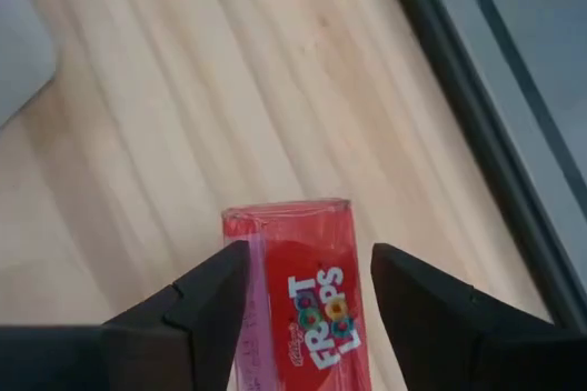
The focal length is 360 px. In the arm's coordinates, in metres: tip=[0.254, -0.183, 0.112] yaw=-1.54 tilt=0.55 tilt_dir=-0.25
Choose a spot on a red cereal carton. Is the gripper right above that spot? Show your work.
Red cereal carton: pixel (302, 352)
Where the gripper would land: (317, 255)
Offset right in the picture ≈ -0.005 m
Offset up in the picture ≈ -0.028 m
Picture right, in the arm's axes = (cos(yaw), sin(yaw)) = (cos(-1.54), sin(-1.54)) = (0.031, -1.000)
Picture up, in the arm's axes = (-sin(yaw), cos(yaw)) = (1.000, 0.031)
Move = offset right × picture right + offset up × picture up = -0.005 × (0.031, -1.000) + (-0.028) × (1.000, 0.031) = (-0.028, 0.004) m
Goal = tip + move = (0.254, -0.183) + (-0.028, 0.004) = (0.226, -0.179) m
Distance to move = √((-0.028)² + 0.004²) = 0.028 m
Lined up (within 0.02 m)? 0.028 ≥ 0.02, so no
